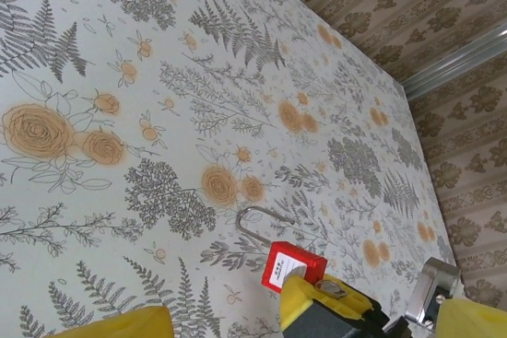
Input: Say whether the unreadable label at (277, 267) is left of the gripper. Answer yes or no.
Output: yes
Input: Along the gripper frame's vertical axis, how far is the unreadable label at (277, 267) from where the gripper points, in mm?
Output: down 113 millimetres
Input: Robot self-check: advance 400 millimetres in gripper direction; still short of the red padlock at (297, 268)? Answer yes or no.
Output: no
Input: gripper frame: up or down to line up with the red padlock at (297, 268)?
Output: down
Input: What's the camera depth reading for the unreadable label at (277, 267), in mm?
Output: roughly 292 millimetres
